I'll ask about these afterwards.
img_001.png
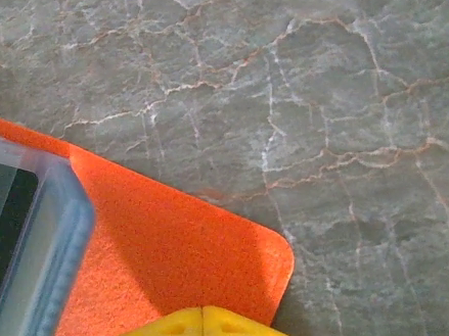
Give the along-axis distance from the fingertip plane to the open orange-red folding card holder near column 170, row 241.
18 millimeters
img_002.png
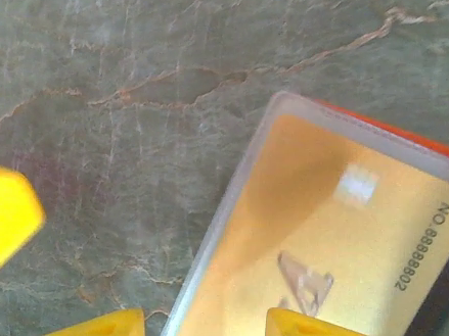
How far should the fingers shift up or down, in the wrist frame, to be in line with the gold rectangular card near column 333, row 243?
7 millimeters up
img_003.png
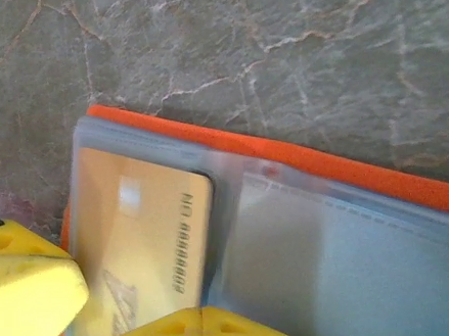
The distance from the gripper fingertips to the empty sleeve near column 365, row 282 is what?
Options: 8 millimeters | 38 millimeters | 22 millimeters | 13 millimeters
38 millimeters
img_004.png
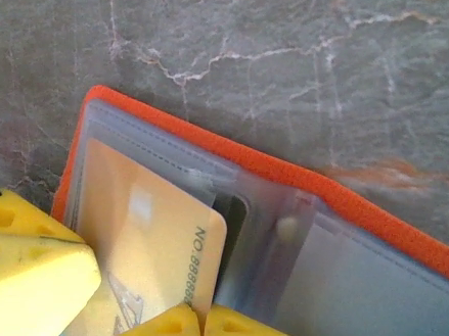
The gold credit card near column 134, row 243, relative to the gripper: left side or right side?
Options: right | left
left
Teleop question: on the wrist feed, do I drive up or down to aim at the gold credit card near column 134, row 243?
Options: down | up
up
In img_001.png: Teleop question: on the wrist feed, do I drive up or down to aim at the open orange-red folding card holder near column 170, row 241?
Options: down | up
up
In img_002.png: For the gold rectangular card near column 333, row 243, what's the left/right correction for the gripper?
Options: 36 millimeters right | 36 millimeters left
36 millimeters right
